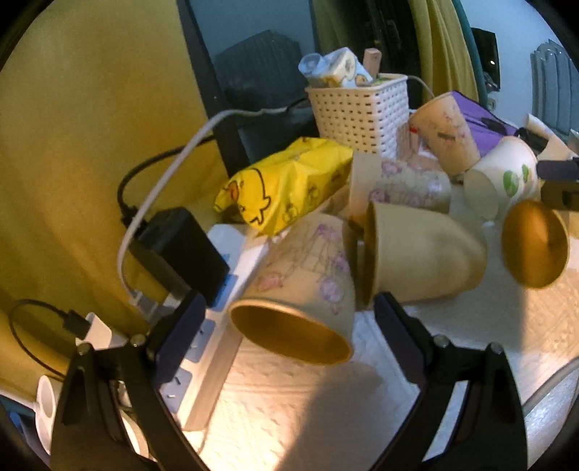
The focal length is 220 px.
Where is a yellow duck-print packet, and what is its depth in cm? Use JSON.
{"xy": [286, 181], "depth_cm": 17.0}
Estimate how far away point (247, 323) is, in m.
0.121
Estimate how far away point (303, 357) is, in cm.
12.6
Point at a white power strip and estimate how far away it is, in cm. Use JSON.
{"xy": [214, 348], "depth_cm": 12.9}
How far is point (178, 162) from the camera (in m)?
0.113
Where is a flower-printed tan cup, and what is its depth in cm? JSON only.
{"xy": [300, 286], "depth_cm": 9.9}
